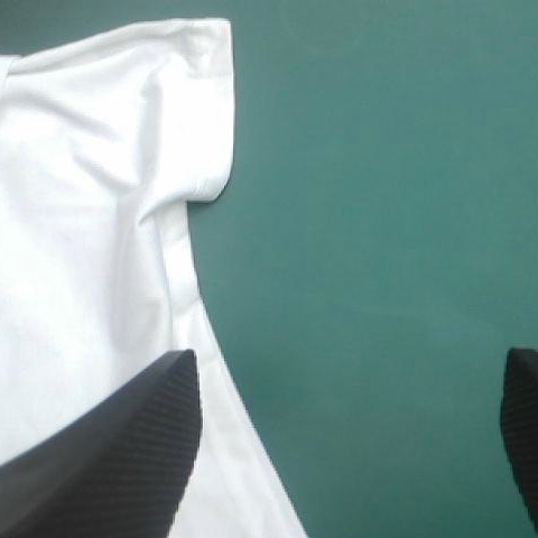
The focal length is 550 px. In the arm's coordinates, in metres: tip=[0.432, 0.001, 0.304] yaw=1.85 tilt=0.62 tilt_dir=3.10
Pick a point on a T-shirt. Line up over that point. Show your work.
T-shirt: at (98, 191)
Spot straight below the gripper: (259, 373)
Gap right in the image ≈ -0.102 m
Gap up in the image ≈ 0.106 m
Image right, in the arm's axes = (cos(yaw), sin(yaw)) = (cos(1.85), sin(1.85)) = (-0.276, 0.961)
Image up, in the arm's axes = (-sin(yaw), cos(yaw)) = (-0.961, -0.276)
Move = gap right · image right + gap up · image up = -0.102 · (-0.276, 0.961) + 0.106 · (-0.961, -0.276) = (-0.074, -0.127) m
Goal = tip + move = (0.432, 0.001) + (-0.074, -0.127) = (0.358, -0.126) m
Length of the move = √((-0.074)² + (-0.127)²) = 0.147 m
Lined up already (within 0.02 m)? 0.147 ≥ 0.02, so no
